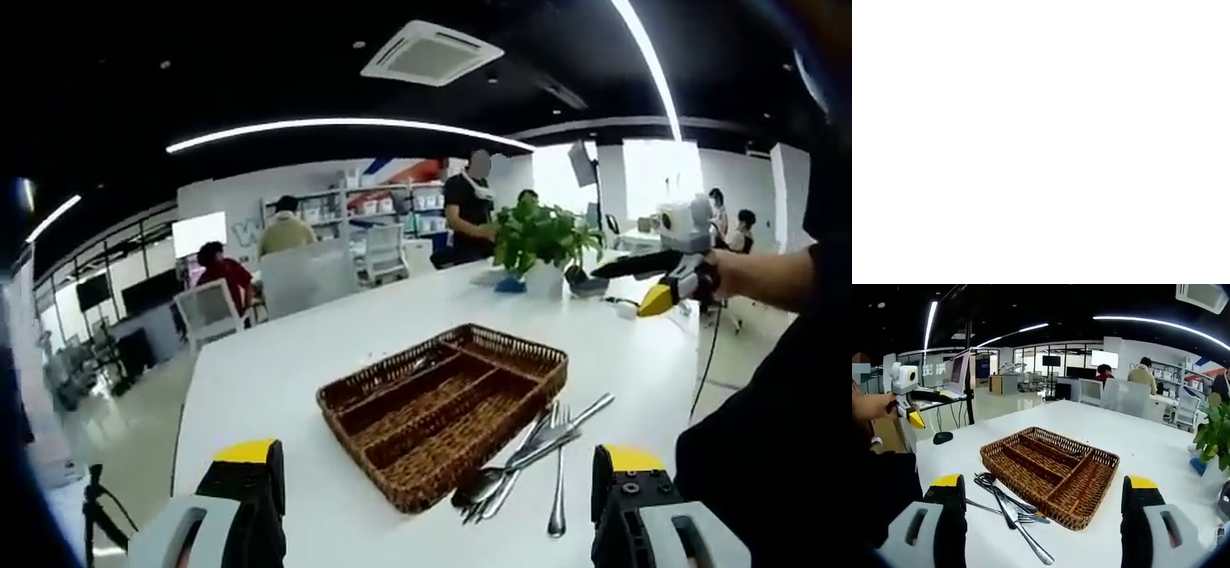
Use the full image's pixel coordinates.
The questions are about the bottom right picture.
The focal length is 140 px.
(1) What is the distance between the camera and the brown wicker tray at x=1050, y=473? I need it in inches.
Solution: 13.2 in
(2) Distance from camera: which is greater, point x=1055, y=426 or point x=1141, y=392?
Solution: point x=1141, y=392
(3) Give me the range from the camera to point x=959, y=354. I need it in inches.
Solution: 26.7 in
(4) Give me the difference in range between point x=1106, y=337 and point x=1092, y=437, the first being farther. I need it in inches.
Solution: 134.9 in
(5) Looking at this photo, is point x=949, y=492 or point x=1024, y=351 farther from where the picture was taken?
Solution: point x=1024, y=351
